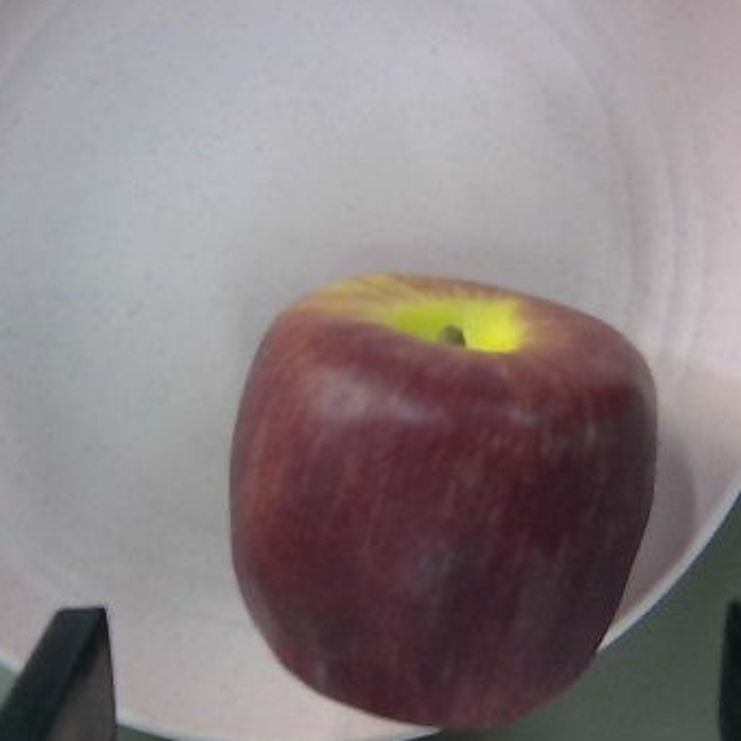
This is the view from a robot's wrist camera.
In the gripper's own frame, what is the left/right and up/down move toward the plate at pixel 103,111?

2 in left / 3 in up.

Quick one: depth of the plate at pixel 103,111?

8 in.

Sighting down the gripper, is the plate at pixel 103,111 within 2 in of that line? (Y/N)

N.

